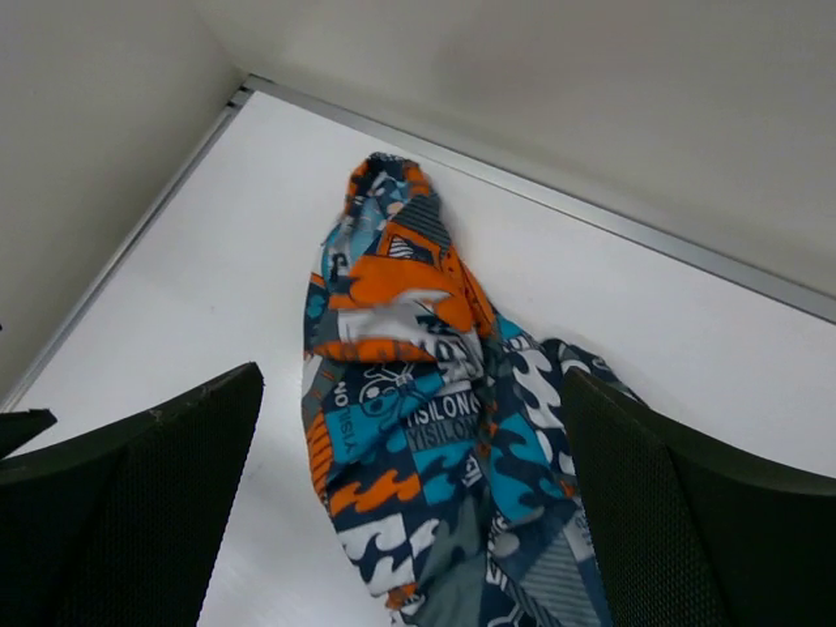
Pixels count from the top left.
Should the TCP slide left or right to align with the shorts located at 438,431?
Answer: right
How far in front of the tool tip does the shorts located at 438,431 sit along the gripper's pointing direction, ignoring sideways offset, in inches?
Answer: 5 in
